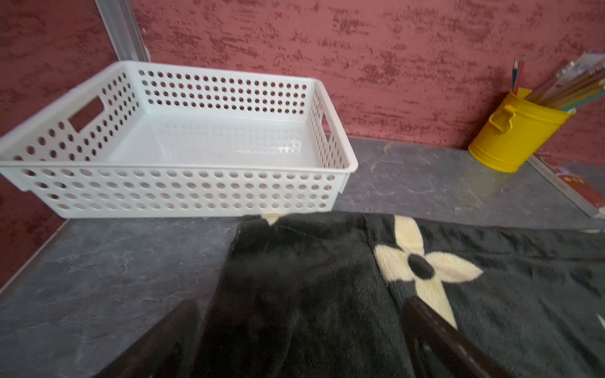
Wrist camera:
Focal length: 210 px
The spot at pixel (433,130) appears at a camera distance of 0.463 m.
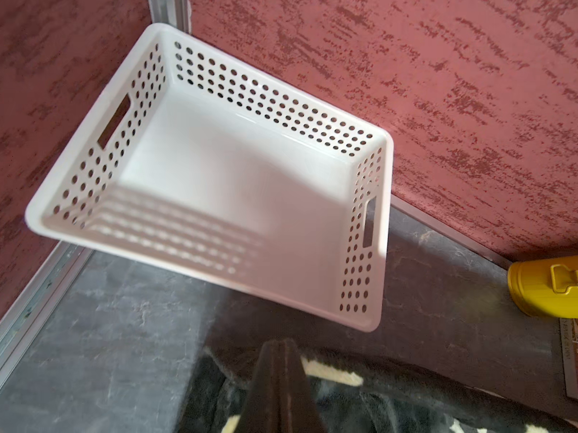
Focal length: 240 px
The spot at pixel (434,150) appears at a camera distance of 0.351 m.
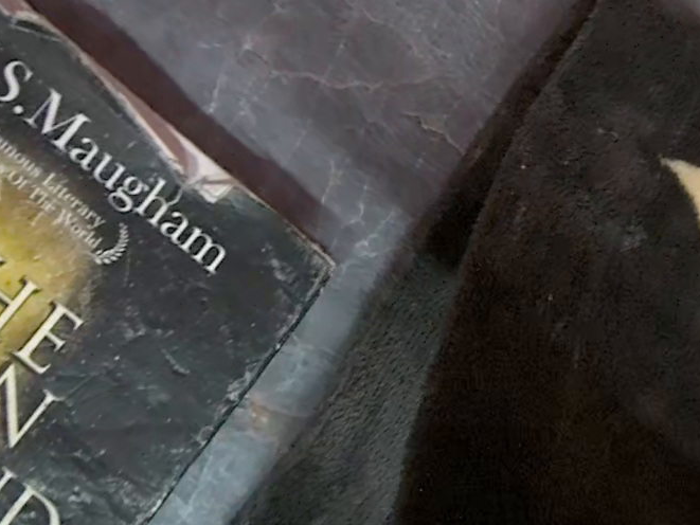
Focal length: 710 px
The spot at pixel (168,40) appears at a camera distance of 0.223 m.
